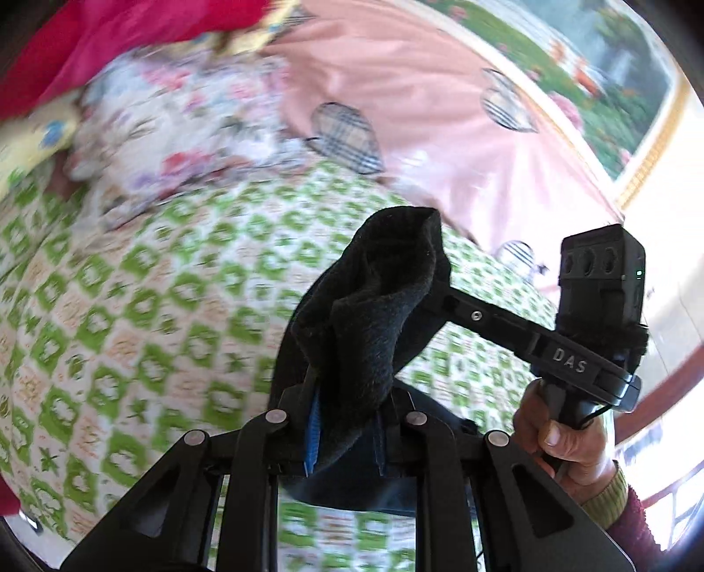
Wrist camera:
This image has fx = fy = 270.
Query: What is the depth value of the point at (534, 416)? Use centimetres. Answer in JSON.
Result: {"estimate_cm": 14.1}
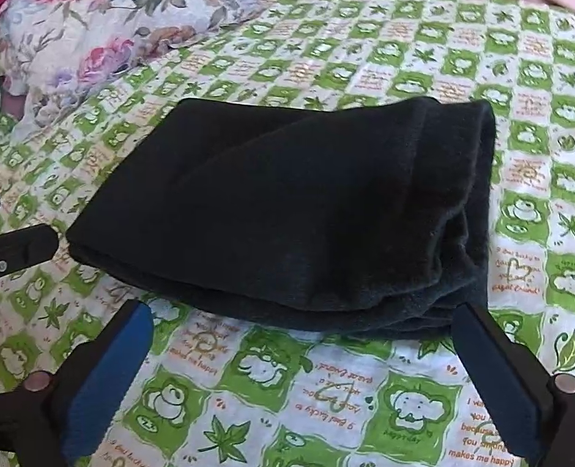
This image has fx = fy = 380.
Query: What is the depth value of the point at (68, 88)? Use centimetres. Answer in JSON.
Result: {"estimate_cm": 44.1}
